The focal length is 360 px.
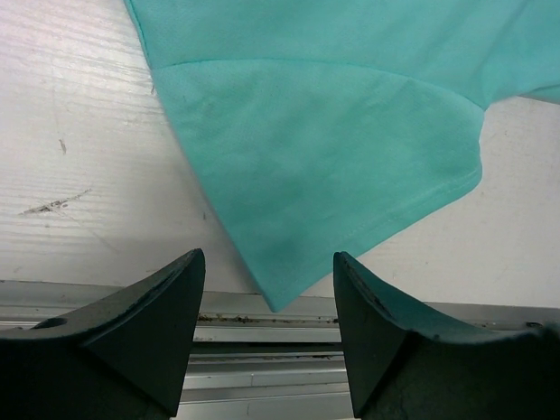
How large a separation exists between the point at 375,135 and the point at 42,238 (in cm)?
18.0

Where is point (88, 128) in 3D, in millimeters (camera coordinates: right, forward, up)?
(-88, 163, 37)

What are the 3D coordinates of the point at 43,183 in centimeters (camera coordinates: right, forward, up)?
(-10.8, 16.2, 1.2)

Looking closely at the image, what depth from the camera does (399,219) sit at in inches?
8.51

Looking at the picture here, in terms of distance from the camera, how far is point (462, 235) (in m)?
0.238

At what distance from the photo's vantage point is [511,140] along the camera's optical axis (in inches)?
9.22

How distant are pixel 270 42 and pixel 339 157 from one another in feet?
0.230

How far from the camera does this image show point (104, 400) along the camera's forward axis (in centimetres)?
6.7

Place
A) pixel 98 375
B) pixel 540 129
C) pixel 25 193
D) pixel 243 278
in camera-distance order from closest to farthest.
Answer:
pixel 98 375, pixel 25 193, pixel 243 278, pixel 540 129

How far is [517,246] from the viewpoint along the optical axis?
25.5 cm

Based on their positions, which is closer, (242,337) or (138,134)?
(138,134)

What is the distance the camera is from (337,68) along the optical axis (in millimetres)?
190

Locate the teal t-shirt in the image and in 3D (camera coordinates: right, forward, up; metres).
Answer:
(339,132), at (0.033, 0.198, 0.043)

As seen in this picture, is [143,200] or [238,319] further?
[238,319]

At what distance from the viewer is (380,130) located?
204mm

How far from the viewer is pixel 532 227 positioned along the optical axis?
255 millimetres

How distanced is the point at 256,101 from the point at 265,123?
0.45 inches
